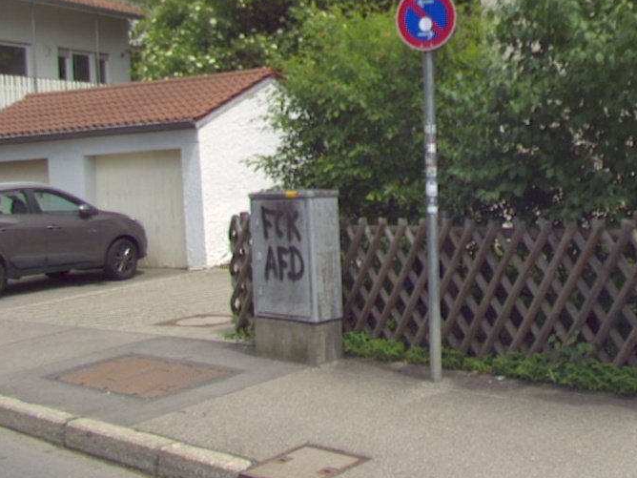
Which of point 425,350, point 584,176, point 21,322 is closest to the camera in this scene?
point 584,176

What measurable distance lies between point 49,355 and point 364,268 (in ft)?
11.1

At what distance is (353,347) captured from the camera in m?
7.44

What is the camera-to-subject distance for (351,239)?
24.9 feet

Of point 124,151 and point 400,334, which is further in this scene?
point 124,151

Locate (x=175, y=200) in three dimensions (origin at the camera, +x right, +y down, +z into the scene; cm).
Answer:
(-250, -67, 1714)

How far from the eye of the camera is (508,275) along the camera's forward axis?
7.53 meters

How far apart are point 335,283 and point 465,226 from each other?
1.08 meters

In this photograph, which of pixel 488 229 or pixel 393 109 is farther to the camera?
pixel 393 109

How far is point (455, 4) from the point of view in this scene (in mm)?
6232

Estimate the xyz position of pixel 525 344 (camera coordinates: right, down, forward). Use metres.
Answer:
(1.44, 0.71, 6.49)

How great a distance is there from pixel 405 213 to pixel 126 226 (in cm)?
931

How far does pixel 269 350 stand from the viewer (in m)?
7.62

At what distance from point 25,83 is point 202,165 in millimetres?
15117

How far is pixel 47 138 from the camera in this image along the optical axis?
59.1 feet

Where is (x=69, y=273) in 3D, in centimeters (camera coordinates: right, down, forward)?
(-389, 51, 1535)

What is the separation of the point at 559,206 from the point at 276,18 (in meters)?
18.2

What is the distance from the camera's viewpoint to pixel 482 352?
261 inches

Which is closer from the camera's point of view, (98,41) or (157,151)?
(157,151)

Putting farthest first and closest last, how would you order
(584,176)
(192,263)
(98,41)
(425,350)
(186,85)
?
1. (98,41)
2. (186,85)
3. (192,263)
4. (425,350)
5. (584,176)

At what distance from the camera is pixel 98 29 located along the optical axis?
33.7m

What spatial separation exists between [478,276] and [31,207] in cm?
947

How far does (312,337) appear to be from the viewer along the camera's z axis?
7.25 meters
